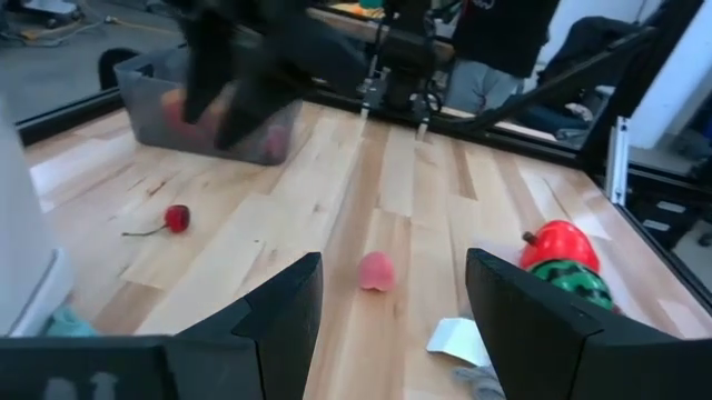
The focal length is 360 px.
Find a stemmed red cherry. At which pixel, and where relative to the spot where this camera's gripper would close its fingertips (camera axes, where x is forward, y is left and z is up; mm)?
(176, 218), offset (192, 164, 6)

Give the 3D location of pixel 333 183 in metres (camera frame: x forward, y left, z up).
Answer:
(0.434, 0.032, 0.023)

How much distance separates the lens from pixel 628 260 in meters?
0.431

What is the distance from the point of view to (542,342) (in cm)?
6.9

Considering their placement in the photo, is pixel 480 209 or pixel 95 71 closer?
pixel 480 209

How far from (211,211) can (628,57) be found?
65.5 centimetres

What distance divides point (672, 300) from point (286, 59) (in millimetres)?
453

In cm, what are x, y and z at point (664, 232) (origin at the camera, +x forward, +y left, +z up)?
(68.5, -58.6, -5.7)

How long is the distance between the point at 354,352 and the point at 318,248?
10.9 centimetres

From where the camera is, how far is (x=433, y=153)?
57.9 cm

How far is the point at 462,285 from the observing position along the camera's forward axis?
0.330m

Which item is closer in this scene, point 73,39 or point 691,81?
point 73,39

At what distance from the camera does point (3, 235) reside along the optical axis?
0.546 feet

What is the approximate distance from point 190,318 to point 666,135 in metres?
4.889

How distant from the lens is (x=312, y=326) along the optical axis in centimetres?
9.2

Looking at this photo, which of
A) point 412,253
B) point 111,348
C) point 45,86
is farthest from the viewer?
point 45,86

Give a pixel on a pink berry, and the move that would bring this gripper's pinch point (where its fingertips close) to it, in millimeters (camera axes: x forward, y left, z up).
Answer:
(377, 270), offset (183, -4, -35)

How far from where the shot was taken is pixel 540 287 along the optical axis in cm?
7.8

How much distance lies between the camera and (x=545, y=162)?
65.8 cm

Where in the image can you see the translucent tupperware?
(213, 111)
